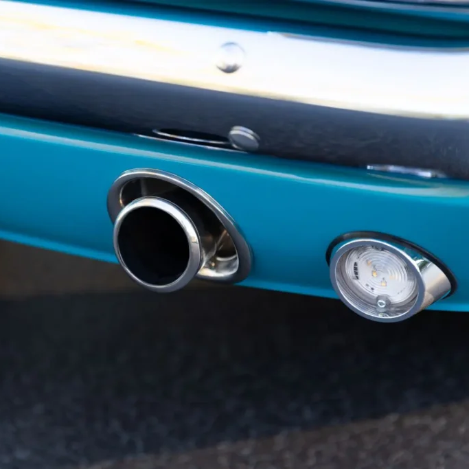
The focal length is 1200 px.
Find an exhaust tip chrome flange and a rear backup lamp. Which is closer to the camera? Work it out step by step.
Exhaust tip chrome flange: at (173, 232), depth ≈ 105.1 cm
Rear backup lamp: at (386, 279), depth ≈ 93.8 cm
Comparison: 93.8 < 105.1
Answer: rear backup lamp
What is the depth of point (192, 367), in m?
1.21
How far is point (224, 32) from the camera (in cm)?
89.7
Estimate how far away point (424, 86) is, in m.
0.85
